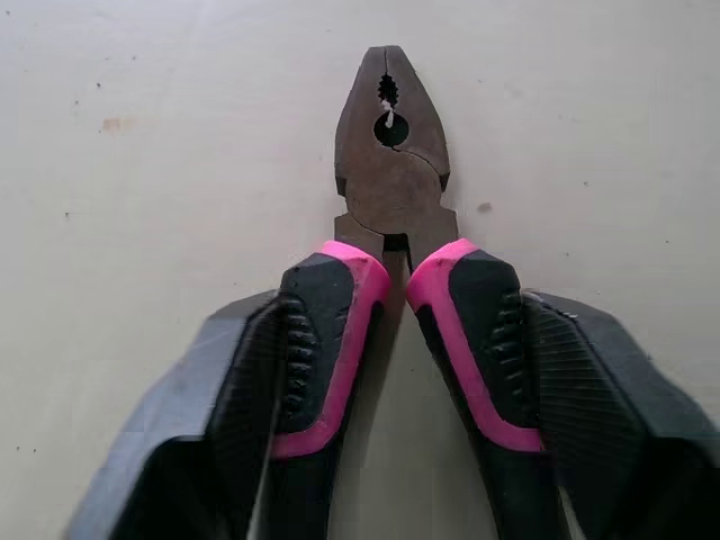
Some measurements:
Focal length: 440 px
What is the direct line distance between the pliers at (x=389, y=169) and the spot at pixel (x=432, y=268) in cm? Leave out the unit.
3.4
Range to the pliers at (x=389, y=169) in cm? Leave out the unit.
11.0
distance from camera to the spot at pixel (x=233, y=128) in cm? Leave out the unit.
11.9
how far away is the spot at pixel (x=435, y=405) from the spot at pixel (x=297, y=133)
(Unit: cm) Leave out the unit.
7.6
